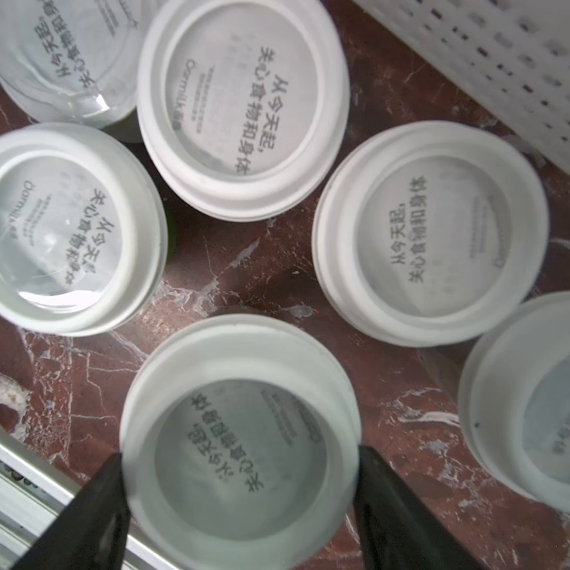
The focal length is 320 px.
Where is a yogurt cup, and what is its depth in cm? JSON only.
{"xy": [244, 90], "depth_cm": 10.7}
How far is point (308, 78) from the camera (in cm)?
10.3
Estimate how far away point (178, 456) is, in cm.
9.2
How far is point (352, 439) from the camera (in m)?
0.085
